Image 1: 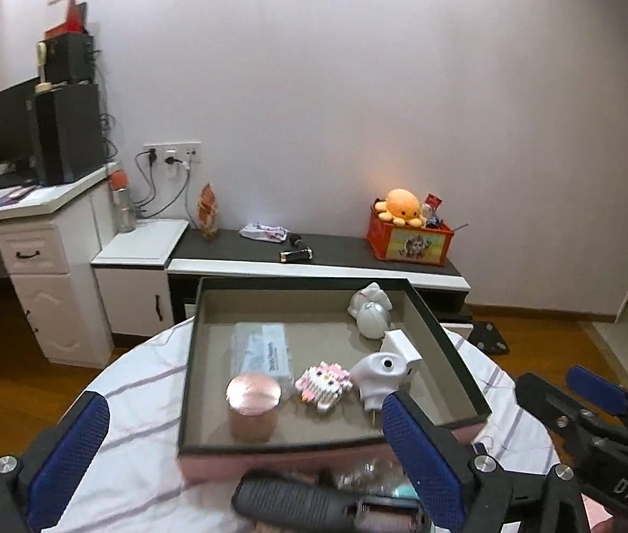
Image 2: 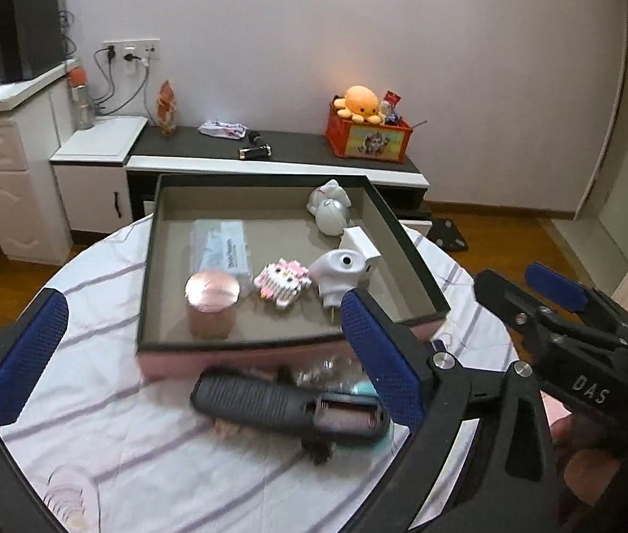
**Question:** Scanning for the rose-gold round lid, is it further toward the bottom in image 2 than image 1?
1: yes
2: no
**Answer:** 2

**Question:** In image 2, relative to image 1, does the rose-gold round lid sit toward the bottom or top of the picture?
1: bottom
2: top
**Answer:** 2

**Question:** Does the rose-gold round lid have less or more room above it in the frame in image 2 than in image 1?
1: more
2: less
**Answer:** 2

